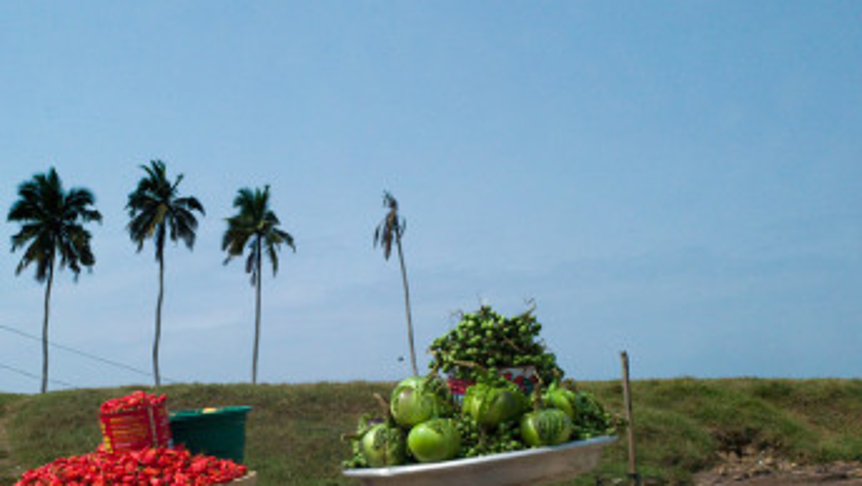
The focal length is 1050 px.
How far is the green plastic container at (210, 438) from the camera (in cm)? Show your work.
Endpoints: (171, 434), (247, 434)
True size: about 31.8 cm
Size in the image = 247 - 171 = 76 px
Depth = focal length * true size / size in the image = 1050 * 31.8 / 76 = 439.3 cm
